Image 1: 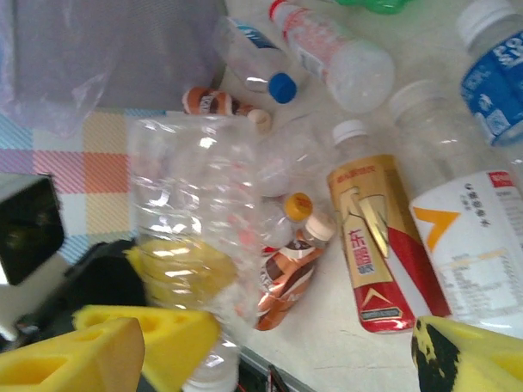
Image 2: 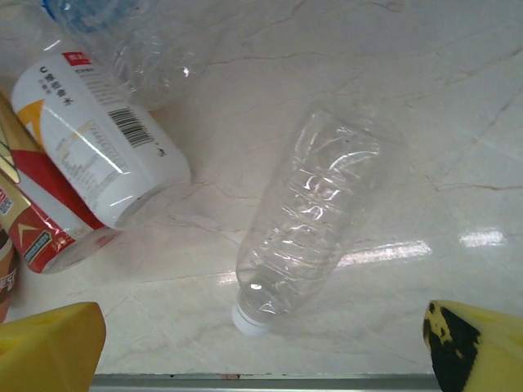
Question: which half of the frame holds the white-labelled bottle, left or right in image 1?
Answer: right

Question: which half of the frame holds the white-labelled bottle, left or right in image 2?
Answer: left

